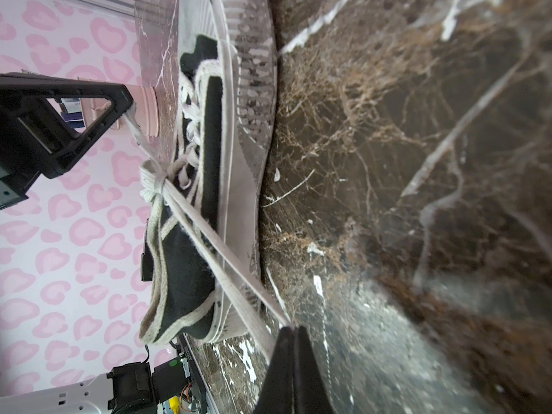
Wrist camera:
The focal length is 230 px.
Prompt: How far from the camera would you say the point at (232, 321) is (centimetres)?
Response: 17.1 cm

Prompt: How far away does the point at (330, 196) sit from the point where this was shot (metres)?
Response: 0.114 m

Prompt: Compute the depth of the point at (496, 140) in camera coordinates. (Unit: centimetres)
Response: 5.9 cm

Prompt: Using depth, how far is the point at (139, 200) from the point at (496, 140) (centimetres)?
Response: 79.5 cm

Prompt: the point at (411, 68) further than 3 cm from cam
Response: yes

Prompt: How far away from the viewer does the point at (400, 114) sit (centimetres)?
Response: 8.0 cm

